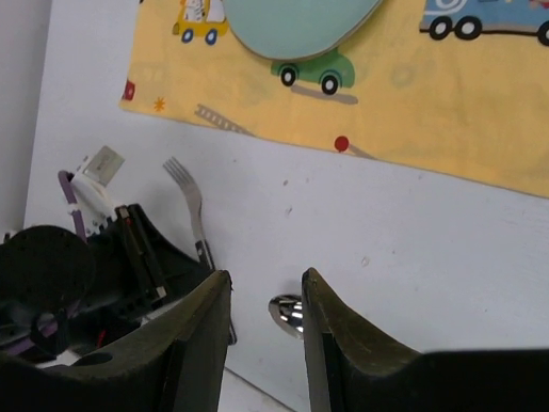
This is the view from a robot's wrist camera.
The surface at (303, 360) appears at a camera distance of 38.9 cm.
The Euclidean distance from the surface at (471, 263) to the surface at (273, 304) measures 17.0 cm.
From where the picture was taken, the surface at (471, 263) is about 30.4 cm away.
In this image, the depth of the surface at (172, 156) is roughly 50.7 cm.
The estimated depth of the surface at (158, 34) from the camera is 52.6 cm.
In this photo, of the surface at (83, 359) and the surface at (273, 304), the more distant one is the surface at (273, 304).
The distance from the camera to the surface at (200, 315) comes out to 9.8 cm.
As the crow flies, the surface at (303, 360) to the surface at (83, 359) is 34.3 cm.
